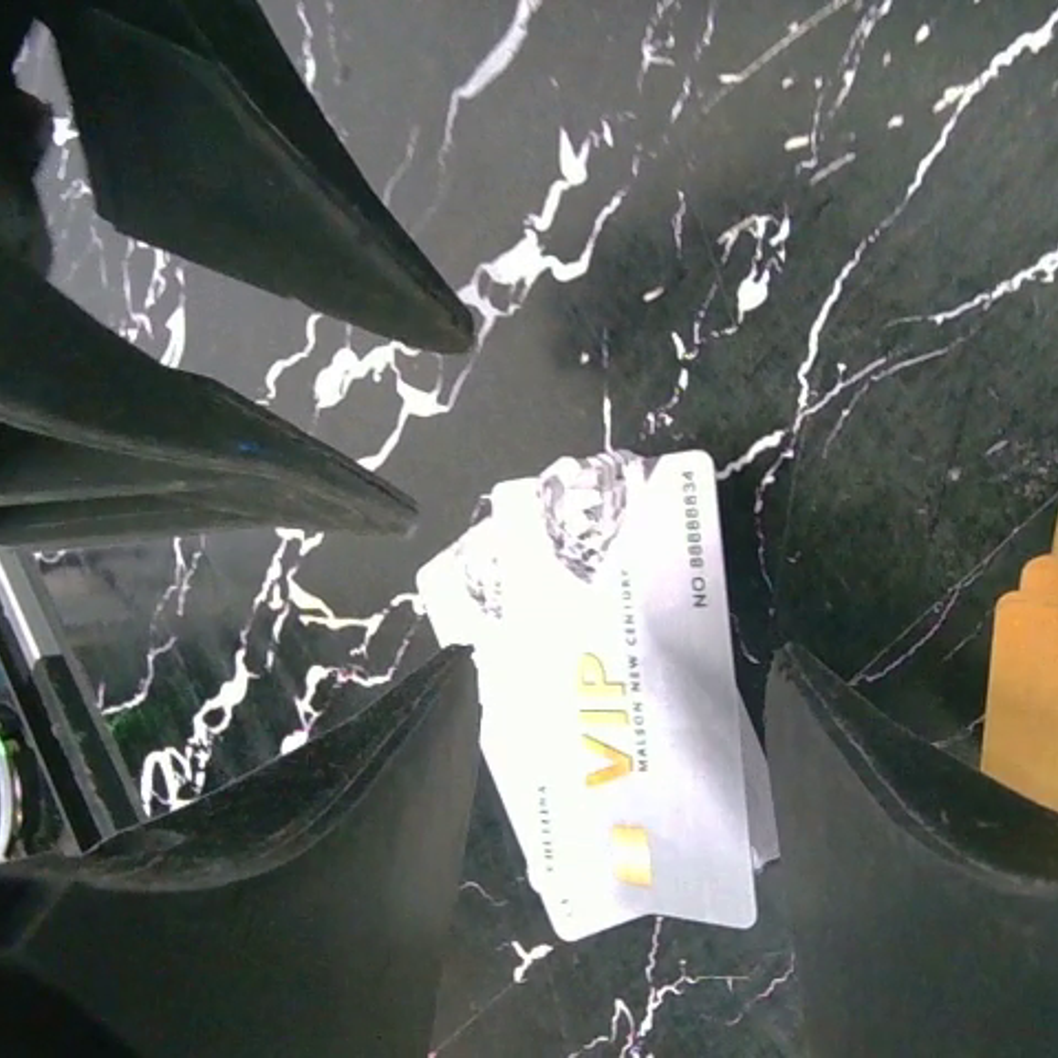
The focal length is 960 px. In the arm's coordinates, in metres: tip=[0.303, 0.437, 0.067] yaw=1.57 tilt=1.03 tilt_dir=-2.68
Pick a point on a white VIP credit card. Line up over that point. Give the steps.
White VIP credit card: pixel (580, 585)
Going straight down, the gripper lands at: (714, 644)
Gap right in the image: about -0.030 m
Gap up in the image: about 0.010 m
Image right, in the arm's axes = (cos(yaw), sin(yaw)) = (cos(1.57), sin(1.57)) = (0.001, 1.000)
Image up, in the arm's axes = (-sin(yaw), cos(yaw)) = (-1.000, 0.001)
Move = gap right * image right + gap up * image up = -0.030 * (0.001, 1.000) + 0.010 * (-1.000, 0.001) = (-0.010, -0.030) m
New position = tip + move = (0.303, 0.437) + (-0.010, -0.030) = (0.293, 0.407) m
Length of the move = sqrt((-0.010)^2 + (-0.030)^2) = 0.032 m
Already lined up (within 0.02 m)? 0.032 >= 0.02, so no
